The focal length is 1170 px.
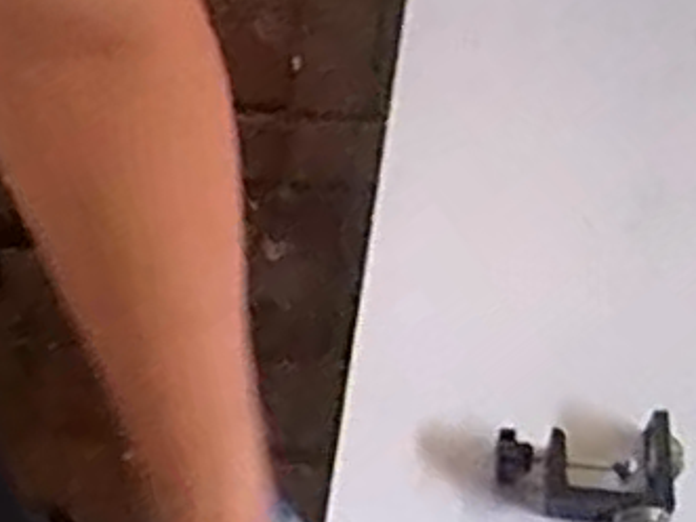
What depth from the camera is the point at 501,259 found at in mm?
1309

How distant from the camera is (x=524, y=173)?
1.25 metres

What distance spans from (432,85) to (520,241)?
8.15 inches

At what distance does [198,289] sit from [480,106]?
831 millimetres

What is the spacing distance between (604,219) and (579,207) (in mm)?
51

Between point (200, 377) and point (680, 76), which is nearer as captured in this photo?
point (200, 377)

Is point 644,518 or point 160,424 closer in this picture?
point 160,424

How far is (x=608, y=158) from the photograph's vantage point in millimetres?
1206

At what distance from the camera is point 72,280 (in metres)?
0.50

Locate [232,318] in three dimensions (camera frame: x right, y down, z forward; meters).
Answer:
(-0.050, 0.025, 0.508)

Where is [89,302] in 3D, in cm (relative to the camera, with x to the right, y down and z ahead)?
(-11.1, 1.7, 50.4)

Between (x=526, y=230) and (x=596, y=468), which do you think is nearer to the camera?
(x=596, y=468)

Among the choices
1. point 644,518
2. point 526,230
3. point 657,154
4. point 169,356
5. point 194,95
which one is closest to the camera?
point 194,95

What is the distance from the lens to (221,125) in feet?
1.54

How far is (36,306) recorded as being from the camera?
1.28 metres

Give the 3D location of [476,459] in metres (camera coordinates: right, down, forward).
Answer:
(0.094, 0.144, 0.868)

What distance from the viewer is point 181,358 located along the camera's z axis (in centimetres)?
50.7

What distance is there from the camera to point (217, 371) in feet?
1.68

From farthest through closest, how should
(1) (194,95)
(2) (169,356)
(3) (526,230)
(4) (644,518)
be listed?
(3) (526,230)
(4) (644,518)
(2) (169,356)
(1) (194,95)

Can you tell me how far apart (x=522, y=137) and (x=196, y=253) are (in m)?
0.80

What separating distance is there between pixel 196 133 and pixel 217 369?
0.11 meters

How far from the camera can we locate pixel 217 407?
51.3 cm

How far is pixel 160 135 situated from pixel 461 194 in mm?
874
